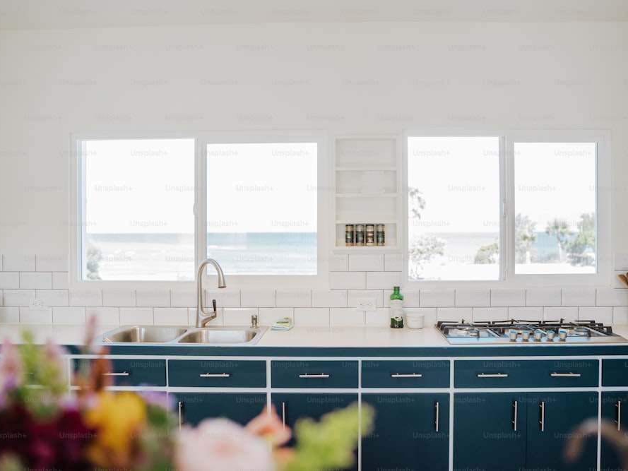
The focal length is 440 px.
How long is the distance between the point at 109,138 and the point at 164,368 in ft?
5.49

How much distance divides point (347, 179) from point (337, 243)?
1.45 ft

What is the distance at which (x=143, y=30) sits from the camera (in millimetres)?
3043

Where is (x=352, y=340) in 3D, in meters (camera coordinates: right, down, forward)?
(0.22, 0.61, 2.53)

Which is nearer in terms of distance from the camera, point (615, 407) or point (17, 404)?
point (17, 404)

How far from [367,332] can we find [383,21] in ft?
6.83

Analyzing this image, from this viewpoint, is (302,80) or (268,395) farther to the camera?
(302,80)

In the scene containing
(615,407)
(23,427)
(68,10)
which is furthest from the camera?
(68,10)

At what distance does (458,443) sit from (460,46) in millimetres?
2497

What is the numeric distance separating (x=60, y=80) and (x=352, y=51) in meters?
2.04

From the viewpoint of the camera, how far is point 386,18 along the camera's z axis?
291cm

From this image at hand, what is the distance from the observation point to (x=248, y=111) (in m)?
2.99

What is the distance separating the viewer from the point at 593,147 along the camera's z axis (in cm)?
297

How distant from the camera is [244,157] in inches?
120

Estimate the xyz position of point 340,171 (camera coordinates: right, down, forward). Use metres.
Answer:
(0.18, -0.43, 2.97)

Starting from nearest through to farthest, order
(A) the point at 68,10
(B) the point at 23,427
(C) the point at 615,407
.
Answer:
(B) the point at 23,427, (C) the point at 615,407, (A) the point at 68,10

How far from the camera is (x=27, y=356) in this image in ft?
1.99

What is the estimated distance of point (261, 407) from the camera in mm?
2393

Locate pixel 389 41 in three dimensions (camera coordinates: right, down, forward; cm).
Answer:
(52, -132, 295)

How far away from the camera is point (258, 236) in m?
3.06

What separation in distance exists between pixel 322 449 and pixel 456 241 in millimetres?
2657

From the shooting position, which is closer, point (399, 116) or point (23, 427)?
point (23, 427)

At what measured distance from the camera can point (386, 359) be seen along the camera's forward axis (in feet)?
7.77
